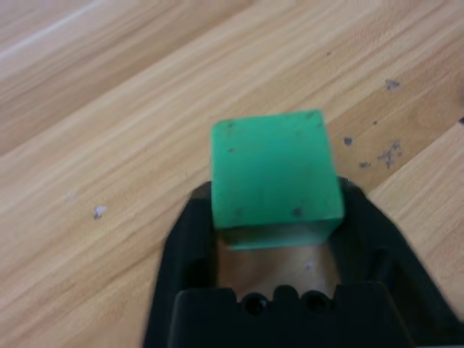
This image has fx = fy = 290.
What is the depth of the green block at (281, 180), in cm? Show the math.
Physical span ≈ 3.9 cm
Edge pixels: (211, 188), (336, 174)
Span in pixels = √((336 - 211)² + (188 - 174)²) = 126 px
Depth = focal length · physical span / span in pixels = 290 · 3.9 / 126 = 9.0 cm
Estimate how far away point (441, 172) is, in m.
0.125
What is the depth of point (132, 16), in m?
0.196
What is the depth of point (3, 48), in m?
0.197
